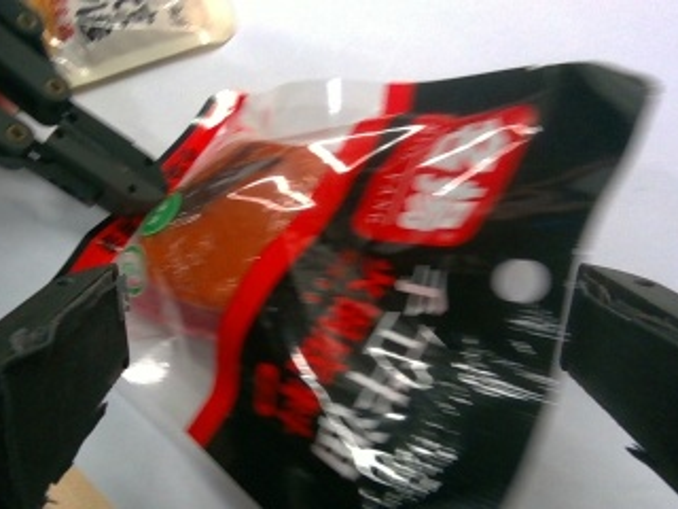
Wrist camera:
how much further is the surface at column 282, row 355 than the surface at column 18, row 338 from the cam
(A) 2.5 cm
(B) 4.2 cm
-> B
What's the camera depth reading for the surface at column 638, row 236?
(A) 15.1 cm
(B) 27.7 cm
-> A
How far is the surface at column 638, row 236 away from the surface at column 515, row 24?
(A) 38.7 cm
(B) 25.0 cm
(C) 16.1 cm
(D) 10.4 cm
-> D
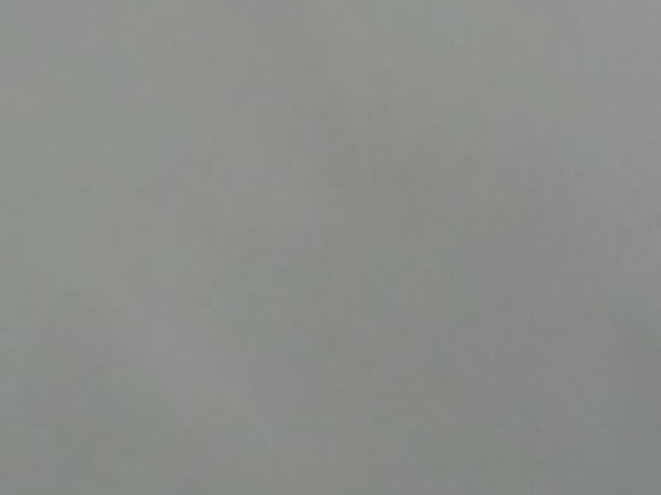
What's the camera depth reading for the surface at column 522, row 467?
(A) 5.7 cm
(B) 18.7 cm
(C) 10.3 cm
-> B
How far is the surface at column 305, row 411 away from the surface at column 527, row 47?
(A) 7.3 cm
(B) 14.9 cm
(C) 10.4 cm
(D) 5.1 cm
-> C
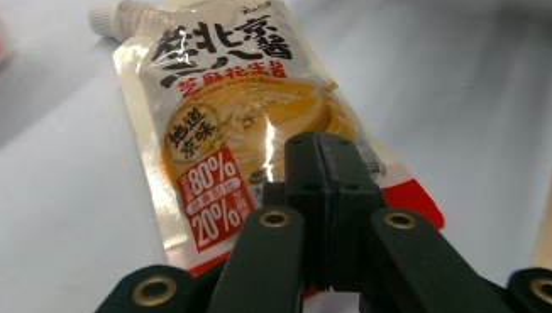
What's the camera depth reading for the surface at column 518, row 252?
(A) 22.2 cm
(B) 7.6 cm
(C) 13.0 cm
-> C
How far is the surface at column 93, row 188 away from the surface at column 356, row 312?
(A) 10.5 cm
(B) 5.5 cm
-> A
